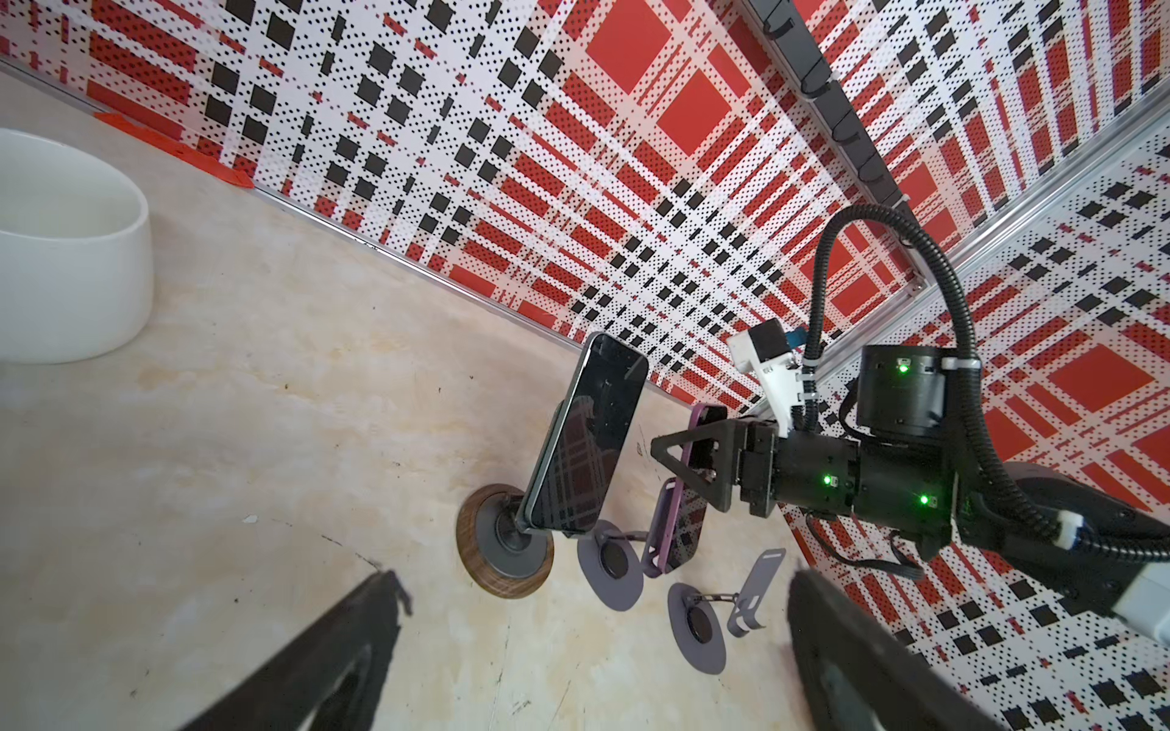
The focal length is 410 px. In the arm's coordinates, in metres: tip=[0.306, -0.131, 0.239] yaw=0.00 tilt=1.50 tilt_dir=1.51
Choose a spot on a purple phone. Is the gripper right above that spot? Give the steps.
Purple phone: at (680, 532)
Where the gripper would land: below the picture
Offset right in the picture ≈ 0.204 m
Offset up in the picture ≈ 0.183 m
Picture right, in the arm's axes = (cos(yaw), sin(yaw)) = (cos(0.00), sin(0.00)) = (1.000, 0.000)
Picture up, in the arm's axes = (-sin(yaw), cos(yaw)) = (0.000, 1.000)
Move = offset right × picture right + offset up × picture up = 0.204 × (1.000, 0.000) + 0.183 × (0.000, 1.000) = (0.204, 0.183) m
Goal = tip + move = (0.306, -0.131) + (0.204, 0.183) = (0.510, 0.052) m
Distance to move = √(0.204² + 0.183²) = 0.274 m
Lined up (within 0.02 m)? 0.274 ≥ 0.02, so no
